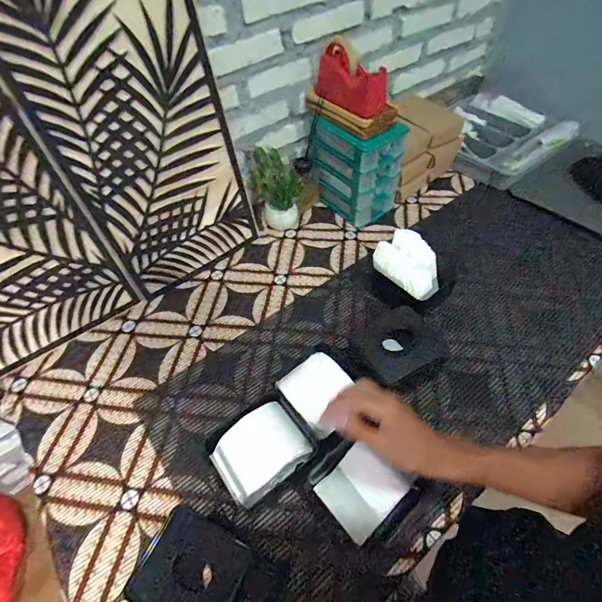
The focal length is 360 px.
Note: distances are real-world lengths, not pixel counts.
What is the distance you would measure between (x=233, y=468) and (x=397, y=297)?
45.2 centimetres

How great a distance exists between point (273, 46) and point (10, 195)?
556mm

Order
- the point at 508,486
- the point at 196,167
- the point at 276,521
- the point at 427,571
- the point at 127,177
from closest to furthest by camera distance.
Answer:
the point at 508,486 < the point at 427,571 < the point at 276,521 < the point at 127,177 < the point at 196,167

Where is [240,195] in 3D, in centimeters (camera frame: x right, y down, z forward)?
(-13.8, -23.9, 82.3)

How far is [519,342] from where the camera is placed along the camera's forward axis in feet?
2.21

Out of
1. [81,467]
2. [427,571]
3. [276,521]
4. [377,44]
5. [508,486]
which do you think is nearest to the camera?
[508,486]

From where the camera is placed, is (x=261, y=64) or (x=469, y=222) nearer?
(x=261, y=64)

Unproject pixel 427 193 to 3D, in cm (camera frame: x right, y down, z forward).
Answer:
(34.1, -29.1, 98.2)

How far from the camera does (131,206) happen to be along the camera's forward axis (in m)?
0.68

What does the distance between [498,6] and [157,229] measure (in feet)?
4.01

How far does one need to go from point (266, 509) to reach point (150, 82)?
698 mm

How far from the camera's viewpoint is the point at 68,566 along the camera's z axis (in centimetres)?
50.7

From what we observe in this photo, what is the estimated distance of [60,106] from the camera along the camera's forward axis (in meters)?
0.55

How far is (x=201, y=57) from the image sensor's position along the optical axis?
636 mm

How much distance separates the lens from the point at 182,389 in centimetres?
66.0

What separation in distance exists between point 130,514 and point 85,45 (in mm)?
691

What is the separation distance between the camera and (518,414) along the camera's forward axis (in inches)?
23.54

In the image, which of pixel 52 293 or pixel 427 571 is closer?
pixel 427 571

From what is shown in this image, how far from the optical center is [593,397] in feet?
4.97

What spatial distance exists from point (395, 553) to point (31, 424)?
2.087ft

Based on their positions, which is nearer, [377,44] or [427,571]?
[427,571]

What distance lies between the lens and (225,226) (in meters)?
0.84

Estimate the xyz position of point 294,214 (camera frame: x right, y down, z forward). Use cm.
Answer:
(-1.6, -21.3, 89.9)
